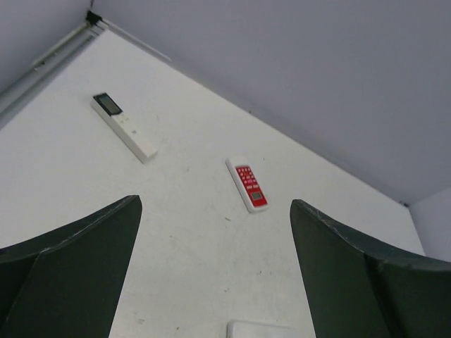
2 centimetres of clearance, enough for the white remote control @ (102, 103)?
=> No
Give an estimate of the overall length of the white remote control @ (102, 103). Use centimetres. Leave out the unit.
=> 15.6
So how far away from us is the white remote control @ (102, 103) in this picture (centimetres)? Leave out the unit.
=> 49.6
